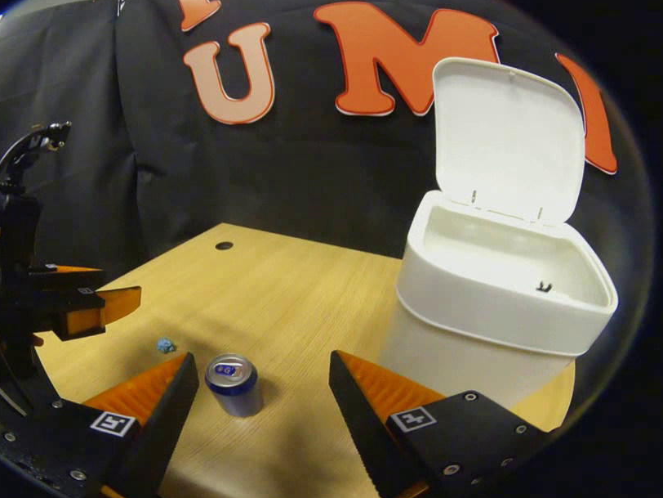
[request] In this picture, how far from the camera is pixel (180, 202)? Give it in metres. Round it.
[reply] 0.73
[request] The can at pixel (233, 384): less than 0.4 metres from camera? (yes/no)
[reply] Yes
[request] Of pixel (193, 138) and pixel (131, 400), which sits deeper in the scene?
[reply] pixel (193, 138)
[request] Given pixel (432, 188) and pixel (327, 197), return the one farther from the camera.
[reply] pixel (327, 197)
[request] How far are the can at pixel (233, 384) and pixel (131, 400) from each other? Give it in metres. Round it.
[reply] 0.18
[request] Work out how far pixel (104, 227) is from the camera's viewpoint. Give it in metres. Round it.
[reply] 0.55
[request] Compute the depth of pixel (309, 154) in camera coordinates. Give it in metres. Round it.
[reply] 0.56
